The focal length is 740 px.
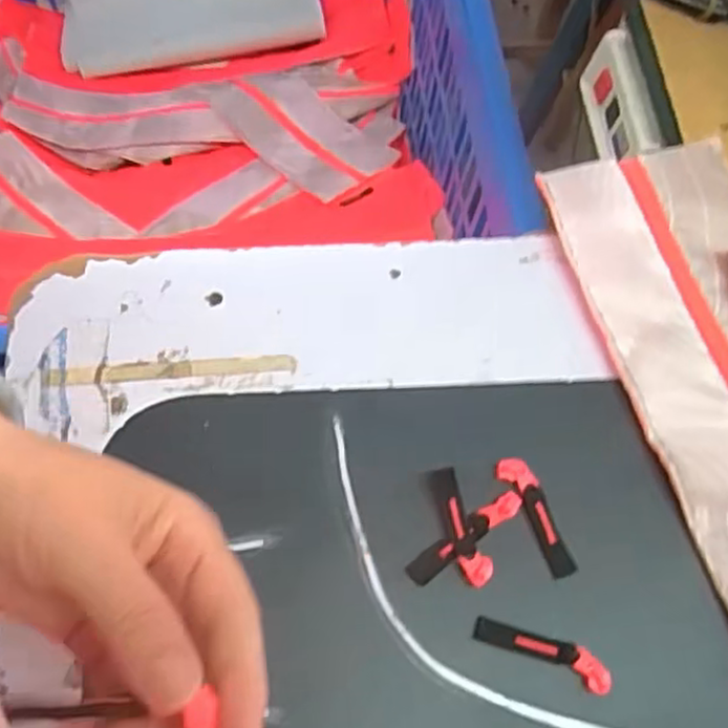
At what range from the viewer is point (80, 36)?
1074mm

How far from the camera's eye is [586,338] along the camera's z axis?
0.424 m

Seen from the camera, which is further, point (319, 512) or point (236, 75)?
point (236, 75)

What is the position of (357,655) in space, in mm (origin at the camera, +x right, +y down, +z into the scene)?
(-3, 138, 343)

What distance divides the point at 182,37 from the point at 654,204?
86.1cm

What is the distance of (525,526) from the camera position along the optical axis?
0.378m

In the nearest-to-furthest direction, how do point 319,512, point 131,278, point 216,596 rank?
point 216,596
point 319,512
point 131,278

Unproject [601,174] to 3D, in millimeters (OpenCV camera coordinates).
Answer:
(144, -114, 464)

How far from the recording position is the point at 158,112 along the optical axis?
1053 mm

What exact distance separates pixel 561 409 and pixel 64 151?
0.855 m

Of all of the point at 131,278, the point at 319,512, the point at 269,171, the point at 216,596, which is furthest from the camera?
the point at 269,171

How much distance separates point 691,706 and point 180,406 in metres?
0.295

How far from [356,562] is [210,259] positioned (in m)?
0.190

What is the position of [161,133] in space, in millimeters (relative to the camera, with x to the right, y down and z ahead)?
(-281, -316, 1042)

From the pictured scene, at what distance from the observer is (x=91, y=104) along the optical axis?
3.459ft

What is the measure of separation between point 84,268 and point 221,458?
0.446 ft

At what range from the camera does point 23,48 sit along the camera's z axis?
1.076 m

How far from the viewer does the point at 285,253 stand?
1.419 ft

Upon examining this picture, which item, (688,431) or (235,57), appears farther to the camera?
(235,57)

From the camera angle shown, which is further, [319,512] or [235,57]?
[235,57]

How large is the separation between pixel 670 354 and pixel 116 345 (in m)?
0.307

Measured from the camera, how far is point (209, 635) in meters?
0.221

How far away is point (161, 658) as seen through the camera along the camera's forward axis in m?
0.206
